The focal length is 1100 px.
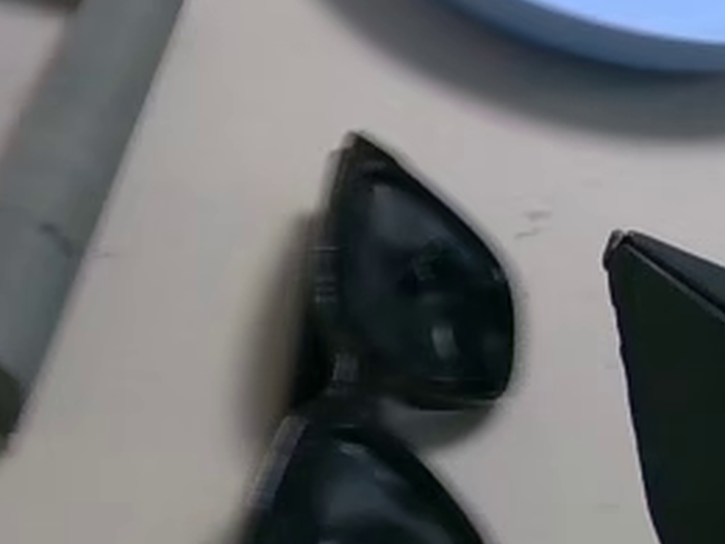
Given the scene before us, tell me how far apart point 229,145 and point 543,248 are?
8.2 centimetres

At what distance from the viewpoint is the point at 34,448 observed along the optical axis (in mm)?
210

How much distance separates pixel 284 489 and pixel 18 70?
5.80 inches

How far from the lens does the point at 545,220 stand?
28.4cm

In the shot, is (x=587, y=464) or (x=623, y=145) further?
(x=623, y=145)

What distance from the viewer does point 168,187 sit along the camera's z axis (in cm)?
26.4

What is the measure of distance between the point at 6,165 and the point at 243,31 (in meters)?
0.11

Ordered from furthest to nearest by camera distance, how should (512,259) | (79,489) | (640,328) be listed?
(512,259), (79,489), (640,328)

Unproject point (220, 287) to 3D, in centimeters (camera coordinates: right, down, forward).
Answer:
(-3.2, 0.3, 24.7)

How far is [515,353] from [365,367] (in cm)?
4.5

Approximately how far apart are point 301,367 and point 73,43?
0.318ft

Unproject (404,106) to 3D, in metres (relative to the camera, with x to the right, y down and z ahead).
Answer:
(0.011, -0.045, 0.302)

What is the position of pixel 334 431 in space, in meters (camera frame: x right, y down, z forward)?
(-0.006, 0.029, 0.201)

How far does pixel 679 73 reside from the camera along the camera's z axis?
1.106 ft

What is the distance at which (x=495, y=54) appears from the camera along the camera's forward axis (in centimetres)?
32.7

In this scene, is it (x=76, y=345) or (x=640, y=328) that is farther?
(x=76, y=345)

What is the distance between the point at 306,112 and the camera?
292 mm

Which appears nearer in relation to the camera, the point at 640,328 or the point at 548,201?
the point at 640,328

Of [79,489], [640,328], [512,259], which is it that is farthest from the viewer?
[512,259]

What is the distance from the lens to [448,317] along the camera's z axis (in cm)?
23.9

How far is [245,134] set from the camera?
282mm

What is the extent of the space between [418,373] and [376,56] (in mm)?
123

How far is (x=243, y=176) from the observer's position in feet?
0.89
